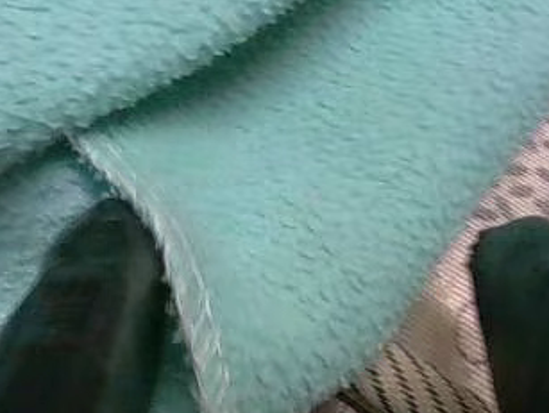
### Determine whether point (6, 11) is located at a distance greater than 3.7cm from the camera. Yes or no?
yes

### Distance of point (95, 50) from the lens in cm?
Looks like 9.3cm.

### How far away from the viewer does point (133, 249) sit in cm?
That's 8.4cm.

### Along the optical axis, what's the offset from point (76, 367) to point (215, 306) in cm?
Close to 2.6cm.

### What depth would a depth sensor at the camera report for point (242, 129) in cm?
Looks like 10.4cm.

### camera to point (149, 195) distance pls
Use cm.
About 9.1cm from the camera.

